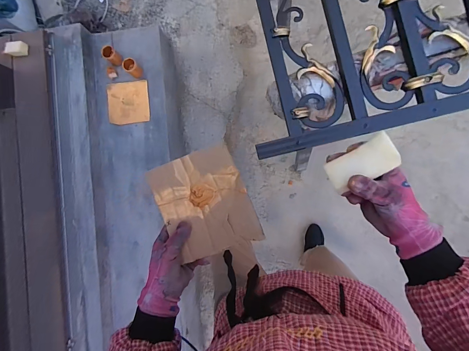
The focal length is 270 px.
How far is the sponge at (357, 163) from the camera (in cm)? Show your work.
Edges: (331, 183), (394, 145)
Real size ~ 9.2 cm
Size in pixels = sqrt((394 - 331)**2 + (183 - 145)**2) = 74 px
Depth = focal length * real size / size in pixels = 270 * 9.2 / 74 = 33.6 cm
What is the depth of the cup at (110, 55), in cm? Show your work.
Edges: (102, 48), (121, 63)
Real size ~ 10.2 cm
Size in pixels = sqrt((121 - 102)**2 + (63 - 48)**2) = 24 px
Depth = focal length * real size / size in pixels = 270 * 10.2 / 24 = 114.8 cm
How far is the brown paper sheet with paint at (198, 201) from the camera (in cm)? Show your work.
Edges: (183, 156), (222, 252)
Real size ~ 15.6 cm
Size in pixels = sqrt((222 - 183)**2 + (252 - 156)**2) = 104 px
Depth = focal length * real size / size in pixels = 270 * 15.6 / 104 = 40.5 cm
